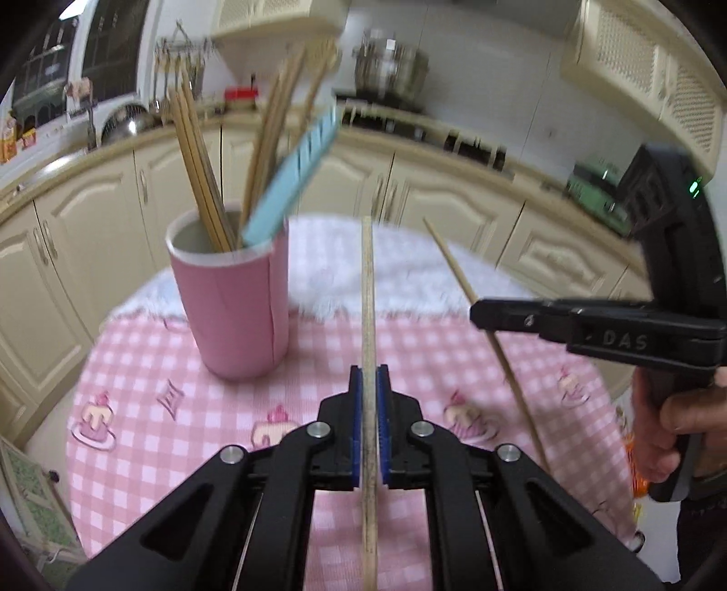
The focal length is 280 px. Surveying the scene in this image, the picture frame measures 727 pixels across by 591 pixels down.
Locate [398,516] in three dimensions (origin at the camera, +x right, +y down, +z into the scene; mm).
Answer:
(20, 135, 140)

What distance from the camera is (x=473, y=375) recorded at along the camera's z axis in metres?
0.240

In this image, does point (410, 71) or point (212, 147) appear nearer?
point (410, 71)

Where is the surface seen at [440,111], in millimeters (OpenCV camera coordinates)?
(352, -908, 1055)

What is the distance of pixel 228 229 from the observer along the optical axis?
0.180 m

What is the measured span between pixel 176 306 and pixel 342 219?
0.898 feet

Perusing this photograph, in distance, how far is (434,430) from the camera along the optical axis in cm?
7.8

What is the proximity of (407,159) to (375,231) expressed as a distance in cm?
47.7

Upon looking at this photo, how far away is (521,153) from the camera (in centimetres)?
100.1

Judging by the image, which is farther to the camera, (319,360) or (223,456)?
(319,360)

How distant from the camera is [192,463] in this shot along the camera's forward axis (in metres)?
0.137

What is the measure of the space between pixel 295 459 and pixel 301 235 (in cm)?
33.7

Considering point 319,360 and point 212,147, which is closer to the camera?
point 319,360

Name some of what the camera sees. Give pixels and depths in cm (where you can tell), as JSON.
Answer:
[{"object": "desk", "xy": [136, 436]}, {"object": "tall pink cylindrical utensil cup", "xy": [236, 309], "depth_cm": 15.5}, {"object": "pale chopstick", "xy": [368, 291], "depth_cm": 15.0}]

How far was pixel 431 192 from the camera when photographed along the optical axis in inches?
30.30

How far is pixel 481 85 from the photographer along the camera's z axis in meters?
0.895

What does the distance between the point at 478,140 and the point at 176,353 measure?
3.112ft

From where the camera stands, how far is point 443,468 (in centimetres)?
6.1
